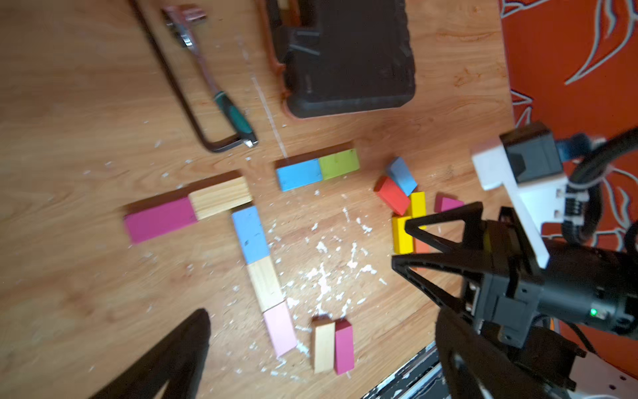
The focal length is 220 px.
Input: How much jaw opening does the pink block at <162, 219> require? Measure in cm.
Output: roughly 2.7 centimetres
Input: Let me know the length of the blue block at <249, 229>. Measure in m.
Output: roughly 0.060 metres
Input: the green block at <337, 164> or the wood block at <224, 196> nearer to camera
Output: the wood block
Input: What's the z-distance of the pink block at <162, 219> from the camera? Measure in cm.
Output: roughly 22.9 centimetres
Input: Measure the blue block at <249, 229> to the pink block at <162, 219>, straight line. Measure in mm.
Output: roughly 87 millimetres
